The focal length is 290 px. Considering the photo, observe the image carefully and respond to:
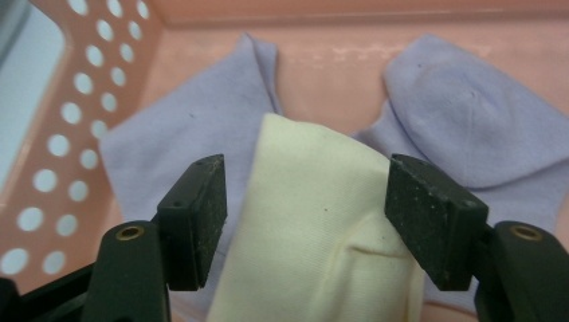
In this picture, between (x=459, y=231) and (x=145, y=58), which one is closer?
(x=459, y=231)

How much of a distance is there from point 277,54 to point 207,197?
11.2 centimetres

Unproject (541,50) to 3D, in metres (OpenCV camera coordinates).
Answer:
(0.125, -0.054, 0.141)

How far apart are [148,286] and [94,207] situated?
105 mm

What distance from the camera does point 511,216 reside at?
0.377ft

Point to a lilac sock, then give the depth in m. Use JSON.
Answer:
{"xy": [462, 134], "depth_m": 0.117}

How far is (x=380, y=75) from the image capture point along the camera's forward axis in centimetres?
15.0

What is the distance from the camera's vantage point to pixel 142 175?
0.13m

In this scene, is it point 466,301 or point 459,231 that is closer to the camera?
point 459,231

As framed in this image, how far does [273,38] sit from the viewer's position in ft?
0.55

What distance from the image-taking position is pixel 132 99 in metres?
0.16

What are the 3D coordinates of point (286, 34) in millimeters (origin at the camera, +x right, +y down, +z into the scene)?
(2, -73, 168)

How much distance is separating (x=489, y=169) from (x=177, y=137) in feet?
0.44

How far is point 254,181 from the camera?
0.372 ft

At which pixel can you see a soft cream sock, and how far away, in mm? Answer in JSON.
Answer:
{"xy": [309, 235], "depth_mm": 100}

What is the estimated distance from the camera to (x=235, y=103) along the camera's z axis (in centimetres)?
13.9

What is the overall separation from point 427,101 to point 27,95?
23.5 cm

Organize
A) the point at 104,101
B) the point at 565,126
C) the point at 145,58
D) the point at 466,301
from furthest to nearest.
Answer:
the point at 145,58 > the point at 104,101 > the point at 565,126 > the point at 466,301

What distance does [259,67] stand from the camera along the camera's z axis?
14.5 centimetres
